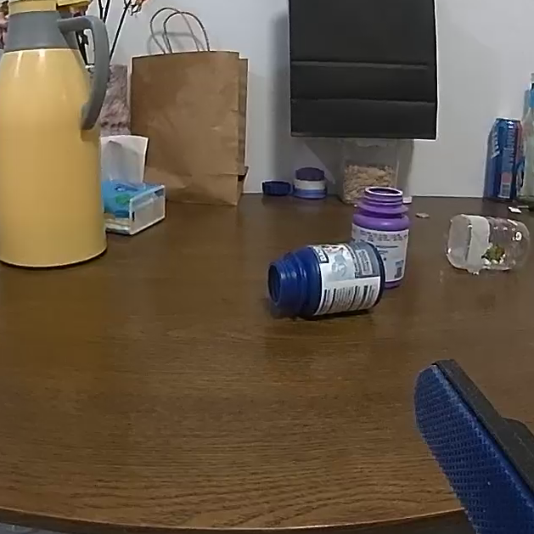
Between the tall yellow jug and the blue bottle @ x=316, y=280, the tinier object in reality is the blue bottle.
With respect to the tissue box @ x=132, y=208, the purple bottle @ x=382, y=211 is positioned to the right in the frame.
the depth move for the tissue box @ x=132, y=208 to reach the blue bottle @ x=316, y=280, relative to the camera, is closer
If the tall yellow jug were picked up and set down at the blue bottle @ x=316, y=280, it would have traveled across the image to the right.
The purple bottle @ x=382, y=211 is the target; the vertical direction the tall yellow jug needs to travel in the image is down.
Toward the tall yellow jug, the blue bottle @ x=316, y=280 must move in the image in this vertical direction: up.
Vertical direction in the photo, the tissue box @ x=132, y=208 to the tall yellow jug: up.
